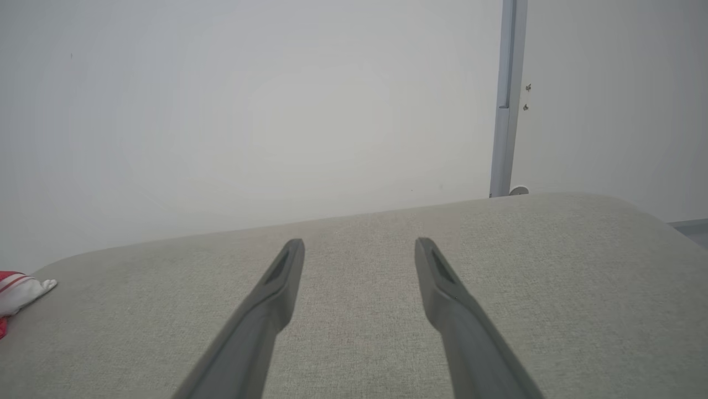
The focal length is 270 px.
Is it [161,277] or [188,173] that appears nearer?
[161,277]

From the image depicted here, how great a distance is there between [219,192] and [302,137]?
24.0cm

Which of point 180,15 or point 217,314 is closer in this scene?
point 217,314

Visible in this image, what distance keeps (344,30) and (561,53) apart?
1.341 feet

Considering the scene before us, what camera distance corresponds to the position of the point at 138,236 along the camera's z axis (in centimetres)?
68.3

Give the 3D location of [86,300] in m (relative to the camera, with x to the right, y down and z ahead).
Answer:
(-0.387, 0.149, 0.380)

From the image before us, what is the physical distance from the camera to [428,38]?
0.483 meters

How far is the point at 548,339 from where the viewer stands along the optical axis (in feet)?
0.701

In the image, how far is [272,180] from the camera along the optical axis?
61.3 centimetres

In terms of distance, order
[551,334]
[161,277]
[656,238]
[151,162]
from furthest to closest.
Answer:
[151,162]
[161,277]
[656,238]
[551,334]

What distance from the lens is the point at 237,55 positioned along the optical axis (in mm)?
499

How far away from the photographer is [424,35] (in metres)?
0.482

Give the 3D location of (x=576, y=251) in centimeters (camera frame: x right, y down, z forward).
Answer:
(24.4, 5.9, 29.0)

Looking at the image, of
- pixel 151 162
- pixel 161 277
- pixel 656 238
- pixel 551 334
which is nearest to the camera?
pixel 551 334

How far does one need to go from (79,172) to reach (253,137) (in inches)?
17.08

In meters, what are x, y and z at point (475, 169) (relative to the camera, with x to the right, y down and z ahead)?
(0.269, -0.062, 0.593)

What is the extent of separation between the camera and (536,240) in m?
0.315

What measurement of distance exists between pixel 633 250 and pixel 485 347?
0.346 metres

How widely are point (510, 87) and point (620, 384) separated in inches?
19.91

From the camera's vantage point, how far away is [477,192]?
0.617 m

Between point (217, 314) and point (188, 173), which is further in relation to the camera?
point (188, 173)

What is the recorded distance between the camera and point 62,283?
45.0 centimetres

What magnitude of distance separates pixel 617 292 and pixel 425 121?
15.90 inches
